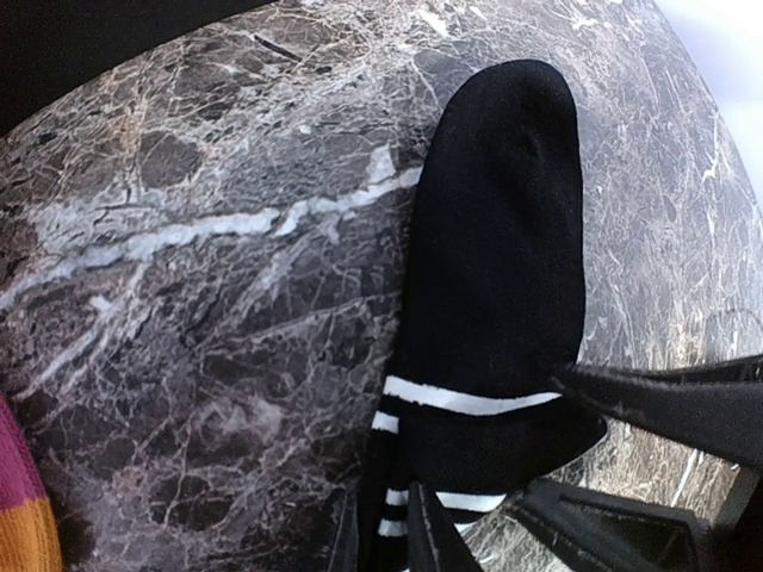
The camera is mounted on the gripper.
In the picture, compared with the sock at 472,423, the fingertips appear lower.
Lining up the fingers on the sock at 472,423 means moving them 2.7 centimeters right and 0.6 centimeters up.
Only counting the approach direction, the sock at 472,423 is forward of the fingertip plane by 2.3 centimeters.
